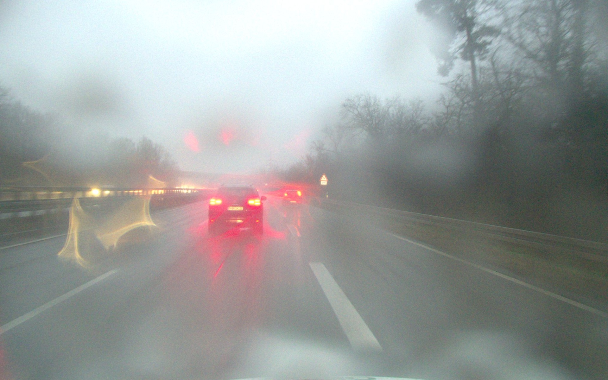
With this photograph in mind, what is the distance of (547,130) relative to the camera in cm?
2700

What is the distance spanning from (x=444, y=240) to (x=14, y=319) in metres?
12.4

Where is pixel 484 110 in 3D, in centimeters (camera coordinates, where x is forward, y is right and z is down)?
(2580, 886, -370)

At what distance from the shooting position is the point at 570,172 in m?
24.3

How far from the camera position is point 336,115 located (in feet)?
164

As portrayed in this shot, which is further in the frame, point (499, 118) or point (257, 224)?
point (499, 118)

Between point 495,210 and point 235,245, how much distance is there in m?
19.7

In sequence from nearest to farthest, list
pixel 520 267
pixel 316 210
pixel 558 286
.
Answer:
1. pixel 558 286
2. pixel 520 267
3. pixel 316 210

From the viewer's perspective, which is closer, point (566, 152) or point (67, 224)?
point (67, 224)

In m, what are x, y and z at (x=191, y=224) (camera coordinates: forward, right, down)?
(15.79, -3.63, 1.11)

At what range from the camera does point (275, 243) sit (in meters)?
15.9

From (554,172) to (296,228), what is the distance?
29426 mm

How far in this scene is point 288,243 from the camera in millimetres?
16080

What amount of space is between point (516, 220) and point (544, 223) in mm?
2204

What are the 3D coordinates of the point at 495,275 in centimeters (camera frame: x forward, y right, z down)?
(989, 361, 162)

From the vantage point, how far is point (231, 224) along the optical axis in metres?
15.8

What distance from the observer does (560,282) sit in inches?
349

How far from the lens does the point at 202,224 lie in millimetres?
15674

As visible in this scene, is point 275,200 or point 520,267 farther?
point 275,200

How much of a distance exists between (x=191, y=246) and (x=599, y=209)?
19.3 meters

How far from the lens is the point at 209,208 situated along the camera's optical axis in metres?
15.8

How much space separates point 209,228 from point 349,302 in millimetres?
9314

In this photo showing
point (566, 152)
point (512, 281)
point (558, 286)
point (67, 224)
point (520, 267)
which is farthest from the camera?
point (566, 152)
